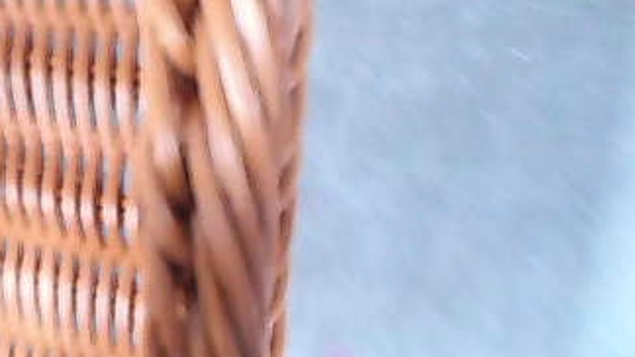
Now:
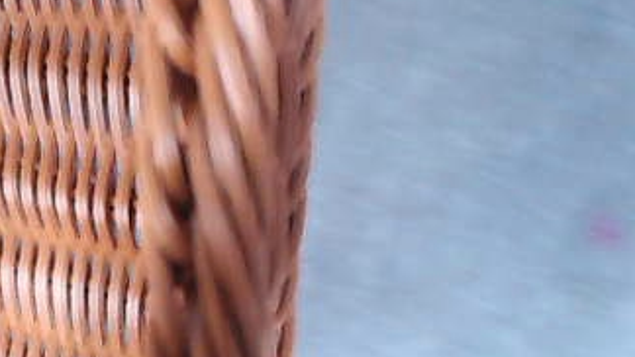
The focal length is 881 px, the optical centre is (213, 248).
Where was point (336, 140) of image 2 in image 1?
hidden
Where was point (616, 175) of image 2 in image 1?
[342, 314]
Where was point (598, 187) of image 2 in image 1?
[329, 326]
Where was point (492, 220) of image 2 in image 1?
out of view
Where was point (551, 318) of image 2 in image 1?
out of view
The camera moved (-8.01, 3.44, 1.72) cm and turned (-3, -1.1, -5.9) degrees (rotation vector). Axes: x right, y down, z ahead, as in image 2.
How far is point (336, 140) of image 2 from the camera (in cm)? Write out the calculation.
In image 1: hidden, so can't triangulate
Depth by eye ≈ 30.2 cm
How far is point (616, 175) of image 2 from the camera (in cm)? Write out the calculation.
In image 1: (342, 314)
Lens distortion: small
Corrected for the turn = (342, 314) rotated by (3, 1.1, 5.9) degrees = (354, 282)
Shift in x = 354 - 616 = -262 px
Pixels from centre = 354 - 213 = 141 px
Depth = (focal length * move right - pixels from centre * move ahead) / shift = (881 * (-8.01) - 141 * 1.72) / (-262) = (-7056.81 - 242.52) / (-262) = -7299.33 / (-262) = 27.9 cm
